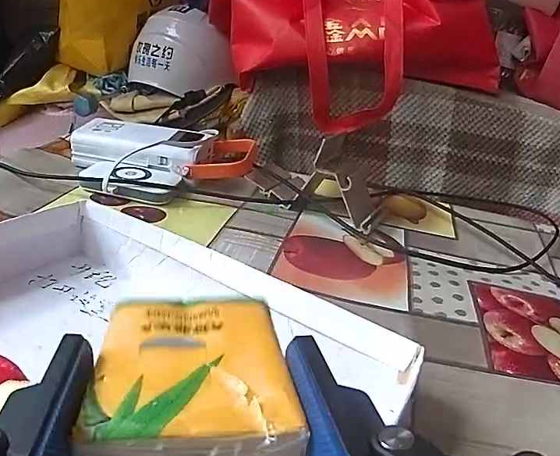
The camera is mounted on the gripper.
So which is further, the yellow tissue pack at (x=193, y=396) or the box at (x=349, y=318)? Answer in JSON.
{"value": "box"}

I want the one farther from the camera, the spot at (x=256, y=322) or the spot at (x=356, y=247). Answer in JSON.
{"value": "spot at (x=356, y=247)"}

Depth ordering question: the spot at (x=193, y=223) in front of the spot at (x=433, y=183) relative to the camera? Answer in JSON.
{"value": true}

